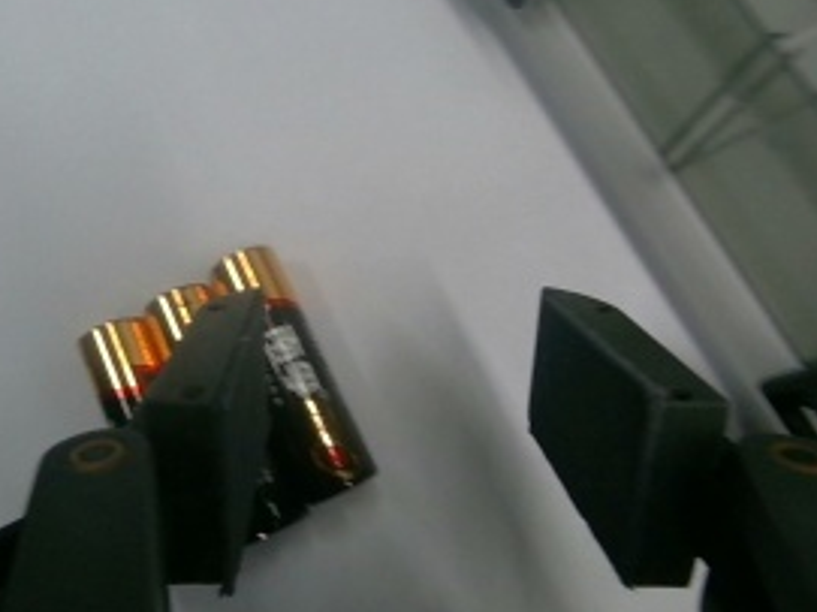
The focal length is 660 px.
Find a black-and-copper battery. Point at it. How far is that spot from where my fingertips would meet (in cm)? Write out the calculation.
Where the fingertips would meet: at (391, 351), depth ~ 11.2 cm
Black-and-copper battery: at (315, 438), depth ~ 11.6 cm
Forward = object depth - fingertip depth = 11.6 - 11.2 = 0.4 cm
Right of the fingertips ~ -1.3 cm
Down from the fingertips ~ 1.6 cm
Straight-line distance = sqrt(forward**2 + right**2 + down**2) = sqrt(0.4**2 + (-1.3)**2 + 1.6**2) = 2.1 cm
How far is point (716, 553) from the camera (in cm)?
6.8
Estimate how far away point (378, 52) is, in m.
0.15
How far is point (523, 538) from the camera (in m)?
0.12
